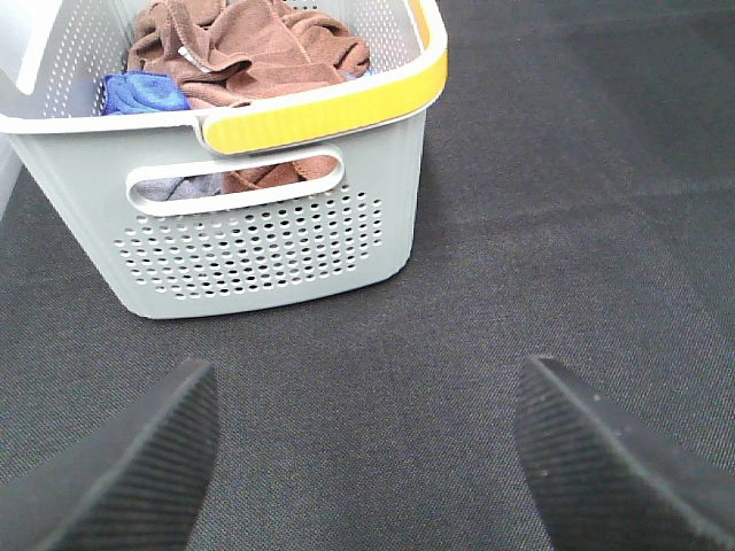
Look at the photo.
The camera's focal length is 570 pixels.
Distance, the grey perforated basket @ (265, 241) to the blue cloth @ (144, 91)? ~21.3 centimetres.
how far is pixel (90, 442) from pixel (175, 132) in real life ~22.9 centimetres.
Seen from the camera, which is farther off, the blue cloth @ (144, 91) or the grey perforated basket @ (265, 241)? The blue cloth.
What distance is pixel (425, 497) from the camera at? ~34.3 centimetres.
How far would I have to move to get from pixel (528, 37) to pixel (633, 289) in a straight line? ~37.2 centimetres.
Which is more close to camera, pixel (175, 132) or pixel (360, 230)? Pixel (175, 132).
